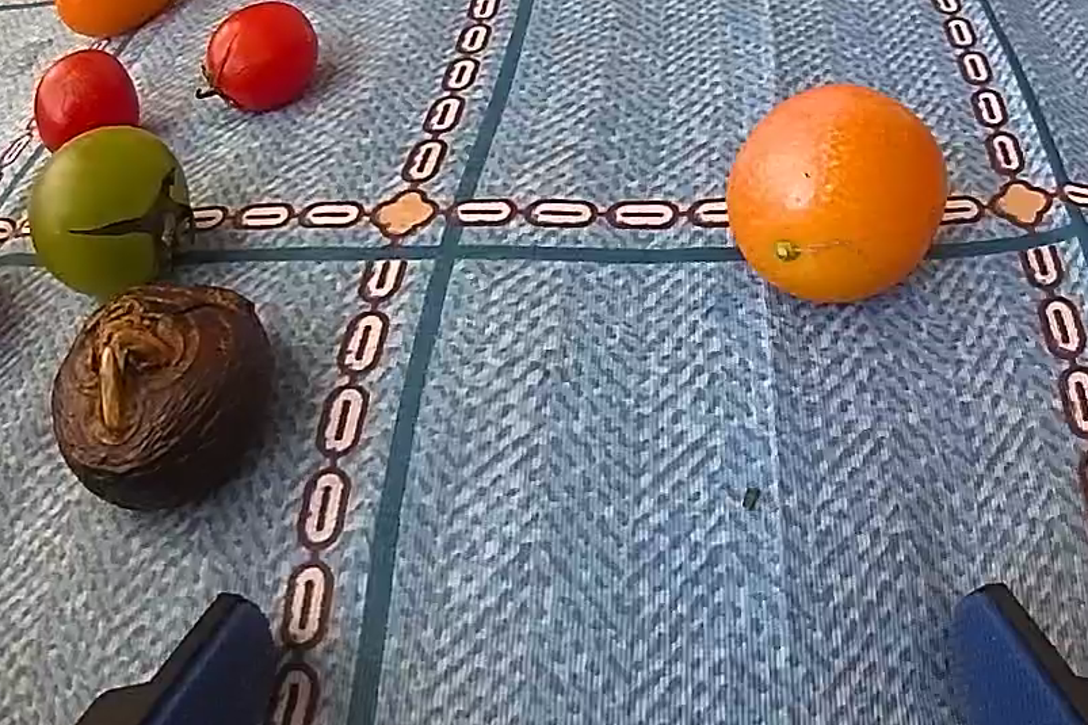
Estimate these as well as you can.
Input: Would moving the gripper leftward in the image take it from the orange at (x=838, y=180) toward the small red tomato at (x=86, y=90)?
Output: yes
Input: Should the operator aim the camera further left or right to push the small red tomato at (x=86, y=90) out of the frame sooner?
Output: right
